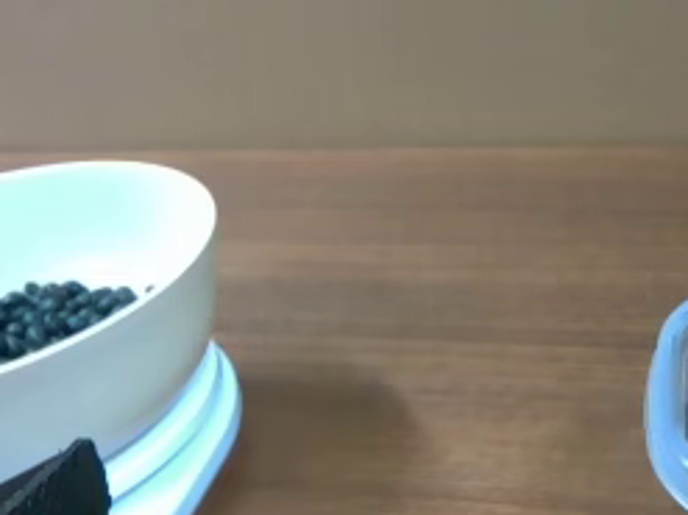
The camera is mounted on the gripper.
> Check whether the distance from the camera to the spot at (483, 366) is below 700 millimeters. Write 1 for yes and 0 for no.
1
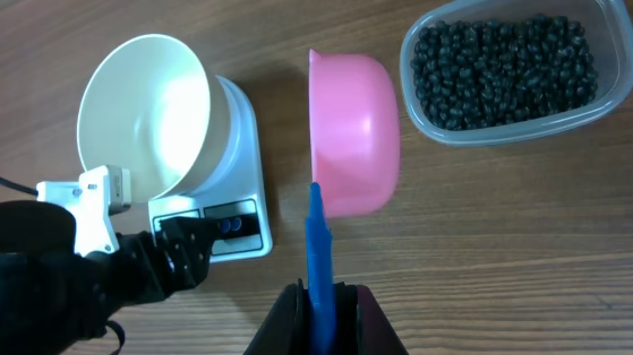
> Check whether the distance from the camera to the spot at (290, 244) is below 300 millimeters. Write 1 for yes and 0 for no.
0
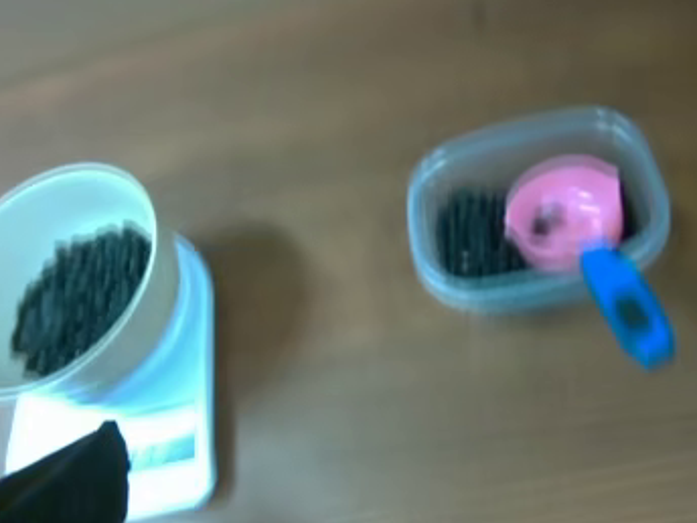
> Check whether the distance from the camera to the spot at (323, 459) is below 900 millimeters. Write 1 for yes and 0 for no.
1
